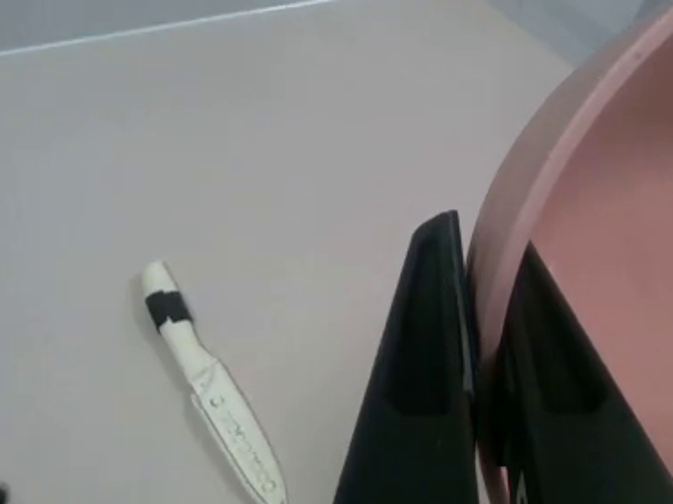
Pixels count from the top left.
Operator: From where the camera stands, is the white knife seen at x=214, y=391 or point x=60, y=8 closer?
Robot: The white knife seen at x=214, y=391.
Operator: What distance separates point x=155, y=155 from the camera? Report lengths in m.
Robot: Approx. 0.543 metres.
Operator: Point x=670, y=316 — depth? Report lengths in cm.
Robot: Approx. 14.6 centimetres.
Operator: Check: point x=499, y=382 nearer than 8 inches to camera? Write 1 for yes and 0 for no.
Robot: 1
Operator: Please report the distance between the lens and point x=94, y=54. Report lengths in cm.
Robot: Approx. 62.6 centimetres.
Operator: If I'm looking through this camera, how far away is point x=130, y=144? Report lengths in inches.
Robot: Approx. 21.6 inches.
